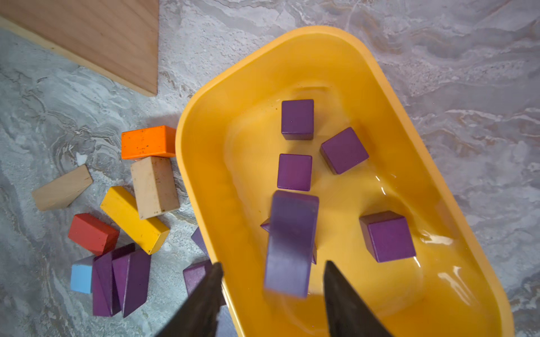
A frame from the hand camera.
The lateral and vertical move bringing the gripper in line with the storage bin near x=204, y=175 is 0.061 metres left and 0.003 metres up.
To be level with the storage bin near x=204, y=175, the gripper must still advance 0.088 metres.
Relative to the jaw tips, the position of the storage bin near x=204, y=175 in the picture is higher.
